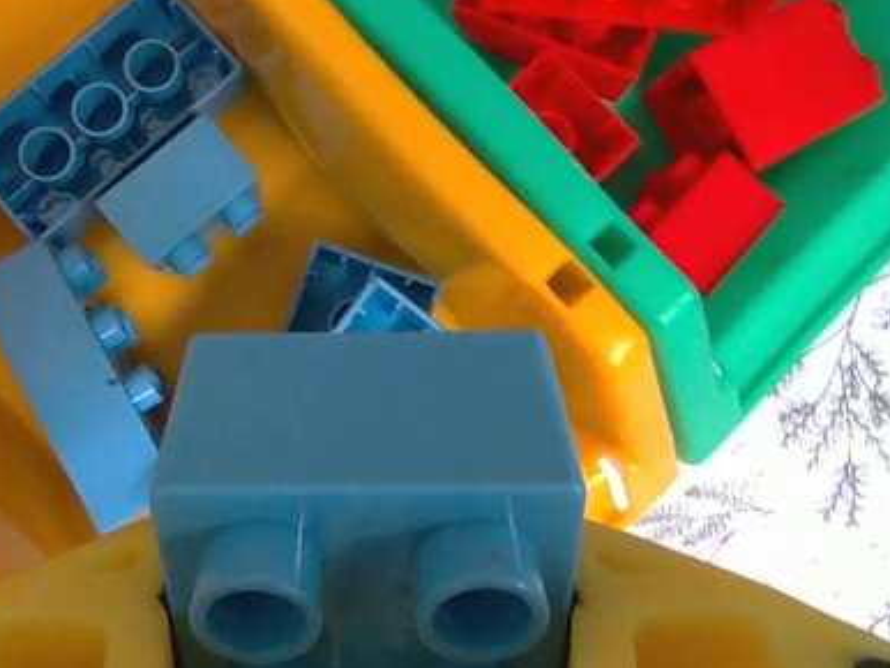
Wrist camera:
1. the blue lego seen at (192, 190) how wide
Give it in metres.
A gripper closing on the blue lego seen at (192, 190) needs an opening of about 0.021 m.
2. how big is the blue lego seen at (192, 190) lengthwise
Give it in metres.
A ruler laid along the blue lego seen at (192, 190) would read about 0.032 m.
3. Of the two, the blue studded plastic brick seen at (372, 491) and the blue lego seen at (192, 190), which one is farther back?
Comparing how far the blue studded plastic brick seen at (372, 491) and the blue lego seen at (192, 190) are from the camera, the farther is the blue lego.
